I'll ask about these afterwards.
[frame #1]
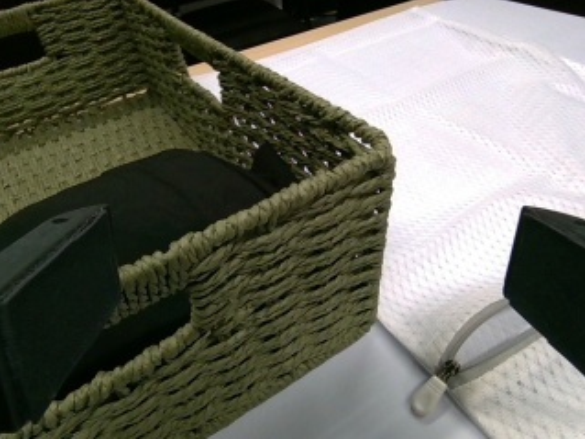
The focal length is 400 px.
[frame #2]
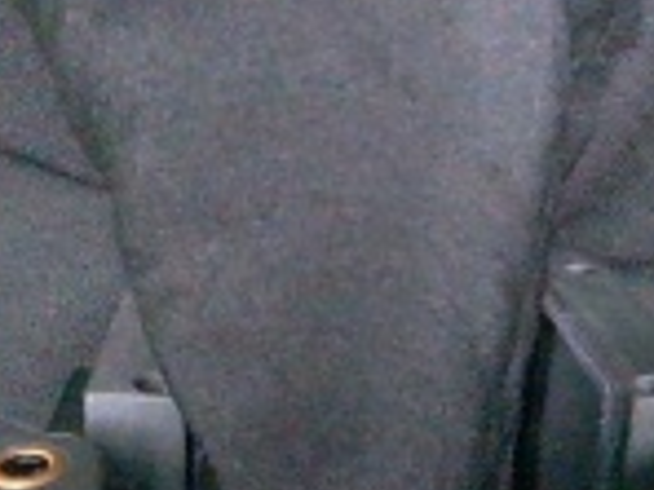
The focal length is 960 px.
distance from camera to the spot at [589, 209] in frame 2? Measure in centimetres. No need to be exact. About 12 cm.
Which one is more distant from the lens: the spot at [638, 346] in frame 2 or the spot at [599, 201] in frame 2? The spot at [599, 201] in frame 2.
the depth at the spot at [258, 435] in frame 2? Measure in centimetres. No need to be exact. About 8 cm.
